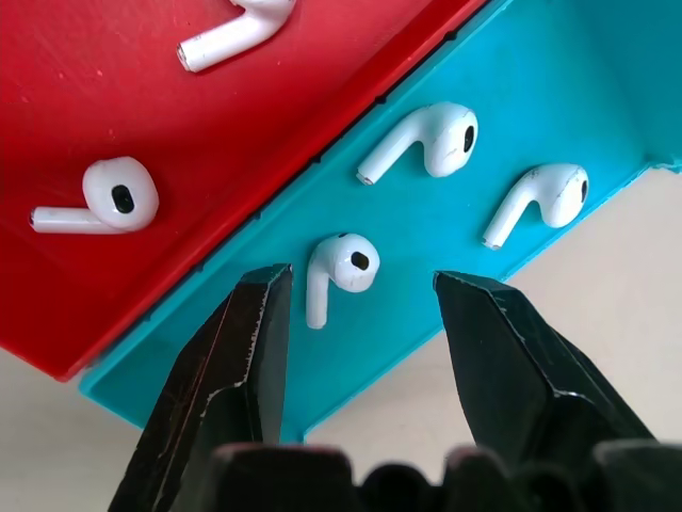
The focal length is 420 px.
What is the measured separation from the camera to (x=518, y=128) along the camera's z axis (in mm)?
110

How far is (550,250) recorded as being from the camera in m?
0.128

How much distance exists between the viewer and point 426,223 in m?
0.117

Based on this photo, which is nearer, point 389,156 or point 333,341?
point 389,156

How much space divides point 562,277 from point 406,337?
5.3cm

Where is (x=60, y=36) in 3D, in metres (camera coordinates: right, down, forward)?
(-0.059, -0.047, 0.089)

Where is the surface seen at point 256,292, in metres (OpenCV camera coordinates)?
(-0.017, 0.008, 0.090)

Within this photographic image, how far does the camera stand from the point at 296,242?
0.371 feet

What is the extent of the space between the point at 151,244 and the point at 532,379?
9.2cm

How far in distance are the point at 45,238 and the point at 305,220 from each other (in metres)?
0.065

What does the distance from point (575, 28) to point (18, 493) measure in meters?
0.205

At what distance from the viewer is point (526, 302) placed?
7.8 centimetres

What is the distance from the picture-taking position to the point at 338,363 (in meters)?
0.130

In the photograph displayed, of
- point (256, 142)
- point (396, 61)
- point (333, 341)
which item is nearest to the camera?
point (396, 61)

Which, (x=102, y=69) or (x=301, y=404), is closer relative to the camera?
(x=102, y=69)

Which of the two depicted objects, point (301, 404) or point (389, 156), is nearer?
point (389, 156)

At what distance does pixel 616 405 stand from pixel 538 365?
1.2 cm

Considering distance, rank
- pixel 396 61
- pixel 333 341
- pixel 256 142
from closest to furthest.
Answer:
pixel 396 61 → pixel 256 142 → pixel 333 341

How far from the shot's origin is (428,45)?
0.260ft

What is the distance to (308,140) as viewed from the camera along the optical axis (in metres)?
0.085

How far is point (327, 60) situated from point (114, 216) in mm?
61

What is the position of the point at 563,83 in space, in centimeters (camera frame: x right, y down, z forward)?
(5.9, -4.4, 10.7)

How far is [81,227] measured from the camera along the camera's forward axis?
9.9 cm
